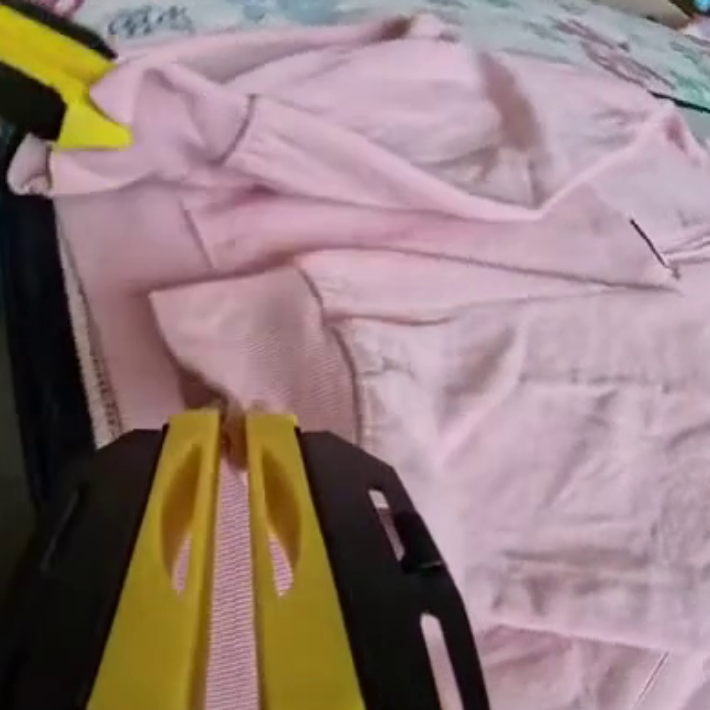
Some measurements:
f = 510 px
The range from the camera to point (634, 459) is 27.4 cm.
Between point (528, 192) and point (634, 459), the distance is 19.5 cm.
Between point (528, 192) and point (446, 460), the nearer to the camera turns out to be point (446, 460).
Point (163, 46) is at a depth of 41.3 cm.
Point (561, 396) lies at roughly 28.2 cm from the camera.
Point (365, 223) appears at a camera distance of 30.4 cm.
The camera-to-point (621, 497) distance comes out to 26.2 cm.
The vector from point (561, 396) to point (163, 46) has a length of 43.8 cm.
